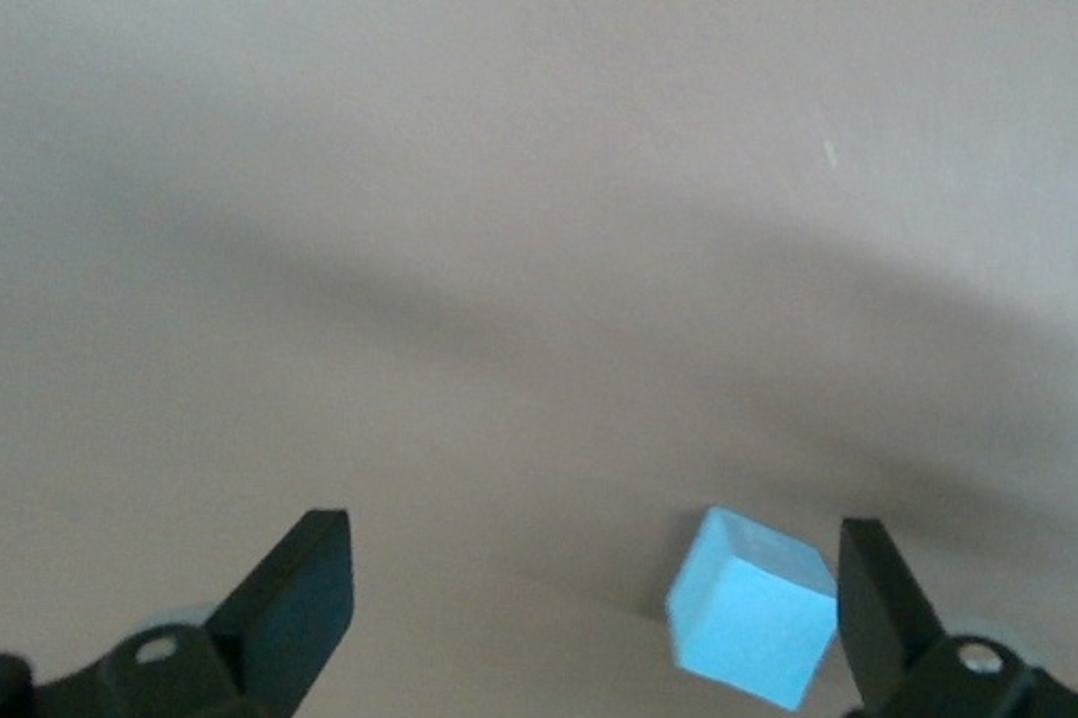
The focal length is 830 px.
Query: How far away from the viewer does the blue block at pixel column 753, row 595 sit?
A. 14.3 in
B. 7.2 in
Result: A
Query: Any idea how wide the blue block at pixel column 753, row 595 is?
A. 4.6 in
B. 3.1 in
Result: B
